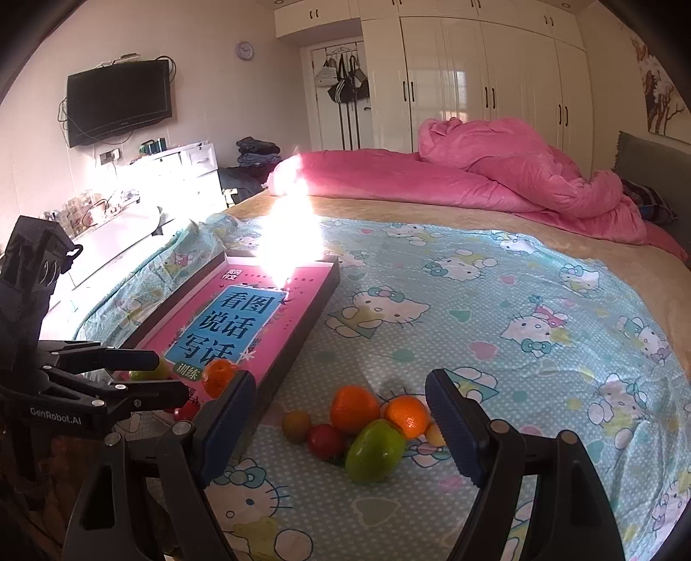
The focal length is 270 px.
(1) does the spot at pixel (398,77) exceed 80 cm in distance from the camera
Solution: Yes
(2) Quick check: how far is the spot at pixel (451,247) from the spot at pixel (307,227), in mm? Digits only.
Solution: 311
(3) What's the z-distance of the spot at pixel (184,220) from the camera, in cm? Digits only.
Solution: 129.6
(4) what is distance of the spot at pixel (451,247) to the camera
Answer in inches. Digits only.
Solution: 18.1
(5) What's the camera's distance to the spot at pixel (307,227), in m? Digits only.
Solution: 0.572
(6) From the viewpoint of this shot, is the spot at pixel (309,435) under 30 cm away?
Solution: Yes
